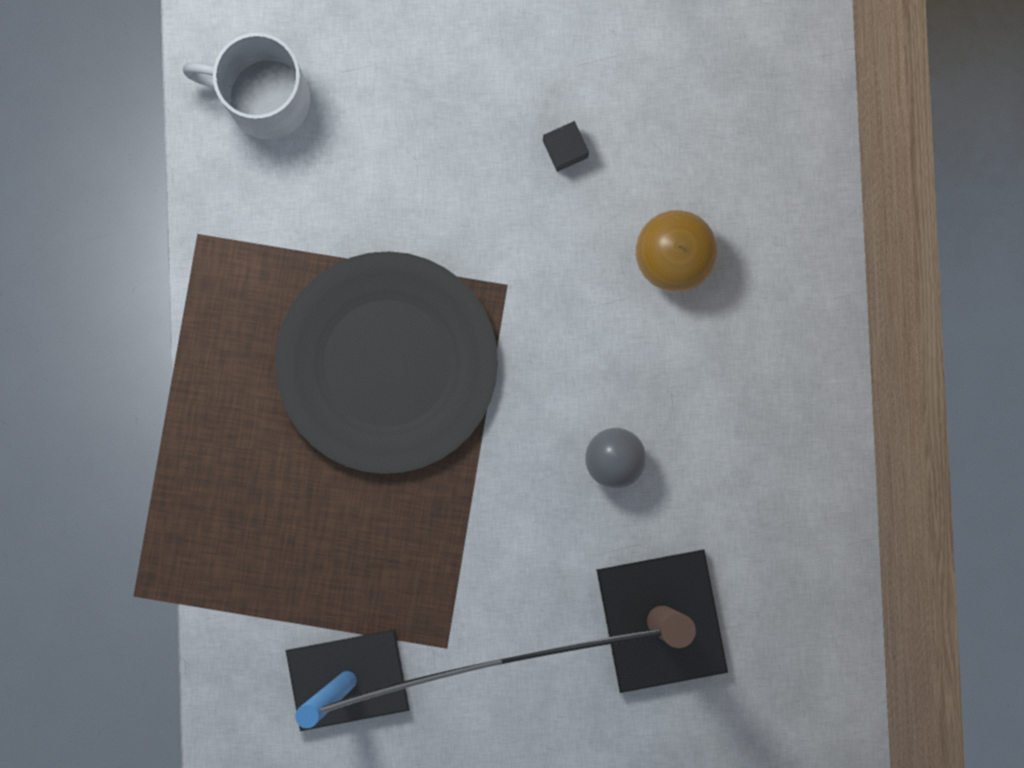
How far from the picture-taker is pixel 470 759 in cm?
208.0

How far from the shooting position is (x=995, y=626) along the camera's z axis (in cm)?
301.3

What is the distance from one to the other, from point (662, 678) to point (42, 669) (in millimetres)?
1238

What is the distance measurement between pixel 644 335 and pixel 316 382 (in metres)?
0.32

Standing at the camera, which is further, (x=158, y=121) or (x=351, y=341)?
(x=158, y=121)

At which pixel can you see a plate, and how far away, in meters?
[386,362], 2.102 meters

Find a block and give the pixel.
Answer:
(565, 146)

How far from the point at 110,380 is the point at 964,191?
4.050ft

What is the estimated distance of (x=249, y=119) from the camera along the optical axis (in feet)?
6.64

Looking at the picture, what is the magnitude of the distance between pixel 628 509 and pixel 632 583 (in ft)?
0.24

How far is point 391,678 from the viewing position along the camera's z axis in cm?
207.1

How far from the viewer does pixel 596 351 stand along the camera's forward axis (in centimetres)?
210.7

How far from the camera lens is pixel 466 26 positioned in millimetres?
2129

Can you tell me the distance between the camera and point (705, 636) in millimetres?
2073

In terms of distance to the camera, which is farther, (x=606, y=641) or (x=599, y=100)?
(x=599, y=100)

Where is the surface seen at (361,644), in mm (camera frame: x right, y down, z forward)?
(-144, 250, 2073)

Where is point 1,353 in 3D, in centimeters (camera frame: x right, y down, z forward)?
(-71.9, -4.3, 304.0)

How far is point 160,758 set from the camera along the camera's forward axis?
3.00 meters

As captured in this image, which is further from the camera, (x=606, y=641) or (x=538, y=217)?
(x=538, y=217)
